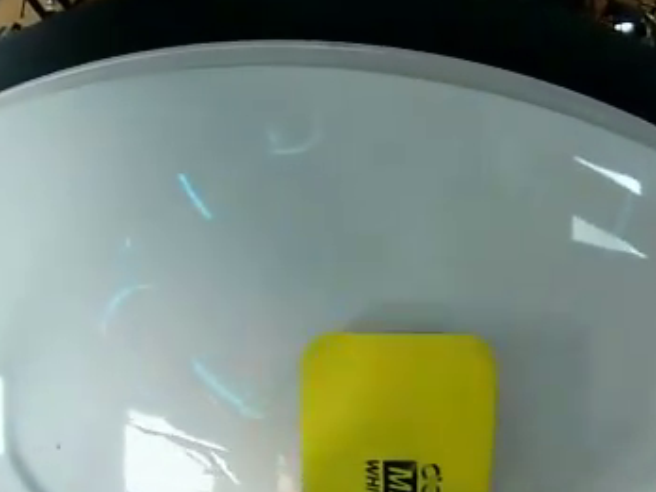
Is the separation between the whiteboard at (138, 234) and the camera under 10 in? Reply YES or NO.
YES.
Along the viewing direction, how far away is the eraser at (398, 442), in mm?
81 mm.
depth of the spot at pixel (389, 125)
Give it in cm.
14.1 cm.
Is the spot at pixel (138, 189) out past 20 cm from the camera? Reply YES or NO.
NO.
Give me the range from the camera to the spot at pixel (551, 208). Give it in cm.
12.7 cm.
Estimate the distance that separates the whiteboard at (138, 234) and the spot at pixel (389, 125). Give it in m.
0.100 m.
